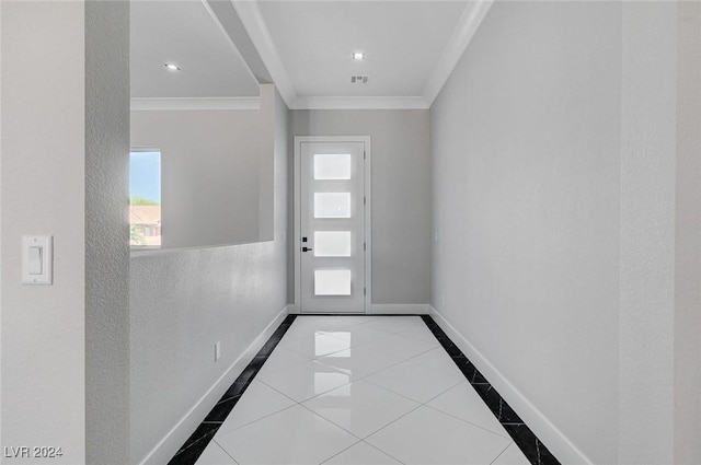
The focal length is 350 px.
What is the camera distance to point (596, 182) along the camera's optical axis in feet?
4.61

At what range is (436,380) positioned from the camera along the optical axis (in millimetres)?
2551

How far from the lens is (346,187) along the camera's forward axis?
4566 millimetres

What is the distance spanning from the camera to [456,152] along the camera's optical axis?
3326 mm

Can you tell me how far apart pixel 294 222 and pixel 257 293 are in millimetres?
1504

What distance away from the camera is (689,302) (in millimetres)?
826

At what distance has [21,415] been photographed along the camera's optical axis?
0.81 m

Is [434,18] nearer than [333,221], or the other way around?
[434,18]

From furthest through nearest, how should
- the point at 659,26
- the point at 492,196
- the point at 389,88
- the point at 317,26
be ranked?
the point at 389,88 → the point at 317,26 → the point at 492,196 → the point at 659,26

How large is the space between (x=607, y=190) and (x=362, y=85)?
328 centimetres

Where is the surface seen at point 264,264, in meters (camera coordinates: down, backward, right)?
(0.31, -3.43, -0.84)

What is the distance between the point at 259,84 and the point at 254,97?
101cm

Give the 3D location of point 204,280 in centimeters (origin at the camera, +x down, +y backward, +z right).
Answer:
(29, -209, -87)

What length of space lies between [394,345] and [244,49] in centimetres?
297

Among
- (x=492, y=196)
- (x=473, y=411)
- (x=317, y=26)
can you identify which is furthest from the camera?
(x=317, y=26)

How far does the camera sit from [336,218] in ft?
15.0

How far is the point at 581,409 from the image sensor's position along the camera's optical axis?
150cm

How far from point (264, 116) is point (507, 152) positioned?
8.27 feet

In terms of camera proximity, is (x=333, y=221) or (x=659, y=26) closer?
(x=659, y=26)

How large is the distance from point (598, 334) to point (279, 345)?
265 cm

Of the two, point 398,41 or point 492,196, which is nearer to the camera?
point 492,196

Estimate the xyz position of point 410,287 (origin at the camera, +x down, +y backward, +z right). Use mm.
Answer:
(716, -4574, 781)

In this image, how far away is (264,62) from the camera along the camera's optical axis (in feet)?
10.6
